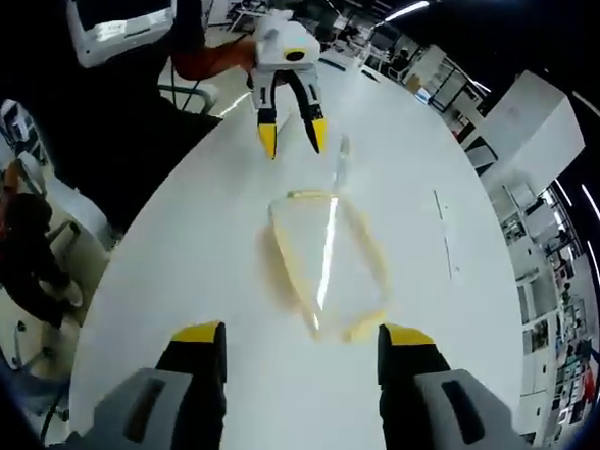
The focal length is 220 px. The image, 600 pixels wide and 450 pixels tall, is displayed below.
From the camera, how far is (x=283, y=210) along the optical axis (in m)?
0.317

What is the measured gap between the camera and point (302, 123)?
47.4 centimetres

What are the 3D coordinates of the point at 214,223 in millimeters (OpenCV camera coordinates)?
(-113, -2, 270)

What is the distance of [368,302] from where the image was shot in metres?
0.283

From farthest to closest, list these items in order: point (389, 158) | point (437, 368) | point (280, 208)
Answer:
point (389, 158) > point (280, 208) > point (437, 368)

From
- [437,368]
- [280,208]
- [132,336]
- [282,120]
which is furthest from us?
[282,120]

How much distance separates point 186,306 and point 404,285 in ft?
1.068

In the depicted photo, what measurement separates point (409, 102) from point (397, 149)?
40.07 inches

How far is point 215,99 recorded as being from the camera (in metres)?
0.613

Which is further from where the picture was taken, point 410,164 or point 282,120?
point 410,164

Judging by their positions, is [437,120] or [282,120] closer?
[282,120]

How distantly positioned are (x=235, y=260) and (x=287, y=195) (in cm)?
13.7

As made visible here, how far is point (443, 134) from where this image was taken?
3.657 ft

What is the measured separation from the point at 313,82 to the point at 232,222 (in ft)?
0.765

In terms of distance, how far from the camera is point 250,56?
0.765ft

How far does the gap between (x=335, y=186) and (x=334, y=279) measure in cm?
17.8

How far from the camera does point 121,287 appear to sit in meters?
0.182

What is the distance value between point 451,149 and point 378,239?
1.072 metres

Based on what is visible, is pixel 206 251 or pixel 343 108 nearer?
pixel 206 251

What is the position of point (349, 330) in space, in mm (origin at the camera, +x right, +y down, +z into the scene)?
(65, 136, 252)

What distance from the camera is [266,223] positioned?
0.974ft

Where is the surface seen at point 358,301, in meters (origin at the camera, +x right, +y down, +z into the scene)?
(0.082, 0.106, 0.279)

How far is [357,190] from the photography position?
0.404 metres
